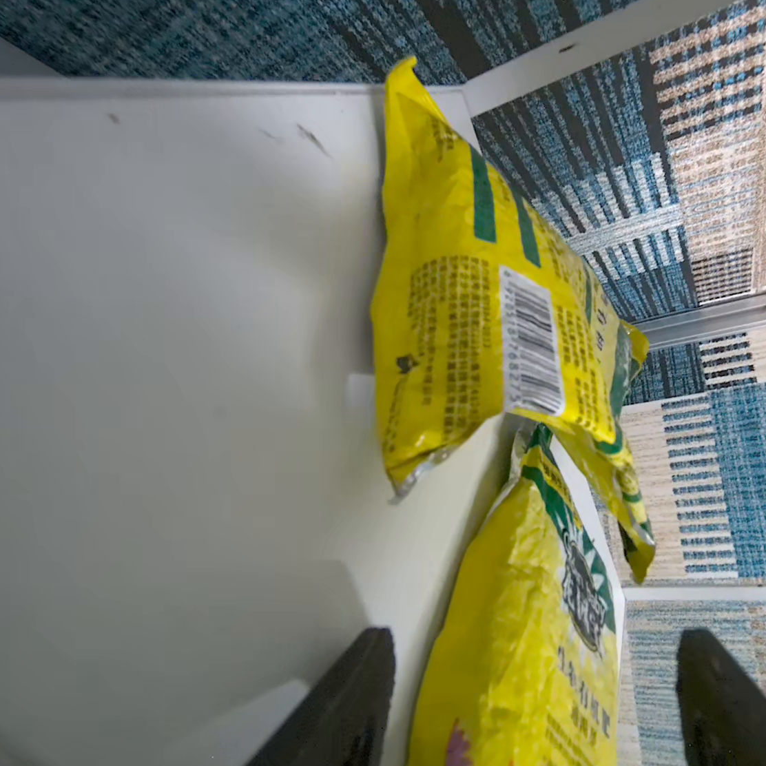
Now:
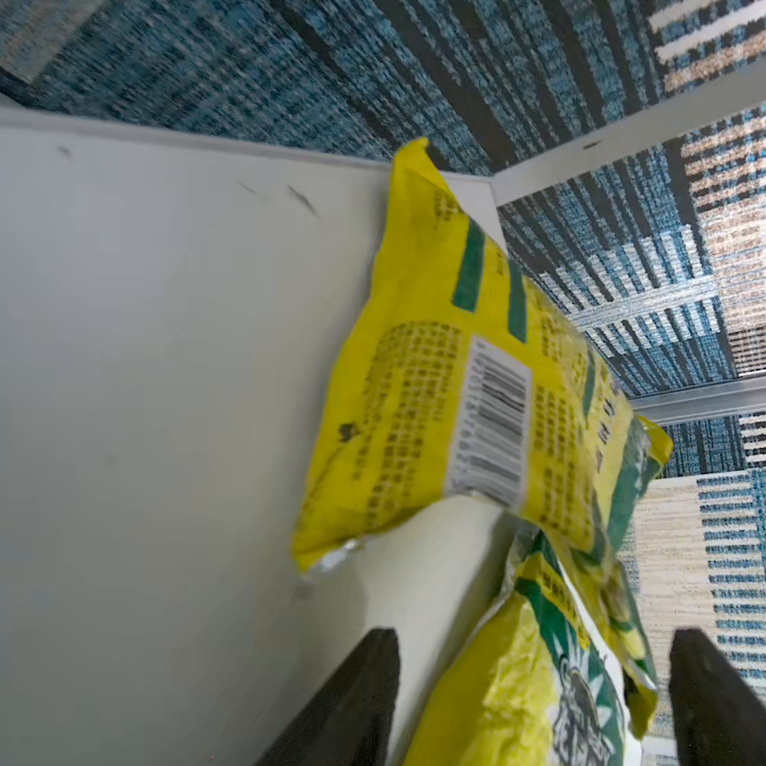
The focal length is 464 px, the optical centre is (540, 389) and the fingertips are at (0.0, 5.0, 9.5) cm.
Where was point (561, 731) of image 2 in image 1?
[567, 588]
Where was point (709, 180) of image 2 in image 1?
[679, 108]
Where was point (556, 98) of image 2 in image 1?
[537, 23]
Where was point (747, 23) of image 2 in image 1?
out of view
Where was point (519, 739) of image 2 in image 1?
[540, 588]
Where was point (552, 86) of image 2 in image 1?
[534, 9]
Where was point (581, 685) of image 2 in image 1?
[579, 556]
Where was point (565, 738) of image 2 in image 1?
[571, 593]
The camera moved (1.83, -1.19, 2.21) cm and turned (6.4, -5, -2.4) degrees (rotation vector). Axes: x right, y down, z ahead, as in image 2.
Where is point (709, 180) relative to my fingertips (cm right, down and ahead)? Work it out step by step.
In image 1: (679, 108)
Lens distortion: small
Corrected for the turn = (679, 108) rotated by (-6.4, 5, 2.4) degrees = (725, 174)
Shift in x = 725 − 709 = 16 px
Pixels from centre = 725 − 540 = 185 px
Depth = (focal length × move right − pixels from centre × move ahead) / shift = (464 × 1.83 − 185 × 2.21) / 16 = (849.12 − 408.85) / 16 = 440.27 / 16 = 27.5 cm
Right of the camera ≈ 10.1 cm
Down from the camera ≈ -11.6 cm
Offset = (right, down, depth) − fingertips = (10.1, -11.6, 27.5) − (0.0, 5.0, 9.5) = (10.1, -16.6, 18.0) cm
Between the fingers? no
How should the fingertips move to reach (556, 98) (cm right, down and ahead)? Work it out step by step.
In image 1: (537, 23)
Lens distortion: small
Corrected for the turn = (537, 23) rotated by (-6.4, 5, 2.4) degrees = (590, 100)
Shift in x = 590 − 556 = 34 px
Pixels from centre = 590 − 540 = 50 px
Depth = (focal length × move right − pixels from centre × move ahead) / shift = (464 × 1.83 − 50 × 2.21) / 34 = (849.12 − 110.5) / 34 = 738.62 / 34 = 21.7 cm
Right of the camera ≈ 0.8 cm
Down from the camera ≈ -12.8 cm
Offset = (right, down, depth) − fingertips = (0.8, -12.8, 21.7) − (0.0, 5.0, 9.5) = (0.8, -17.8, 12.2) cm
Between the fingers? no
